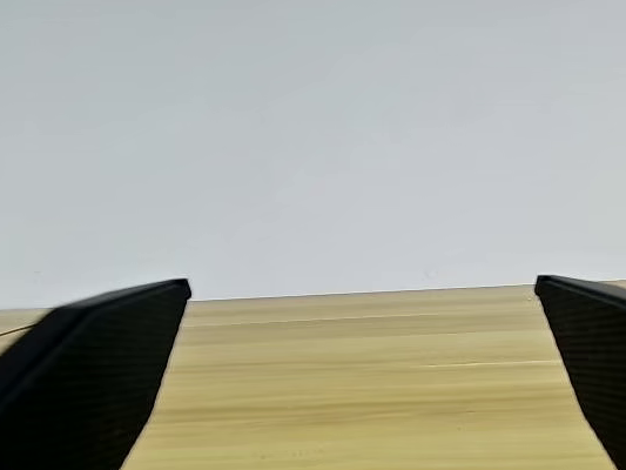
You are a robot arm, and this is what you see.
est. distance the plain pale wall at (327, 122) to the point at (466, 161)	26.0 centimeters
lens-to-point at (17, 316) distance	71.5 centimeters
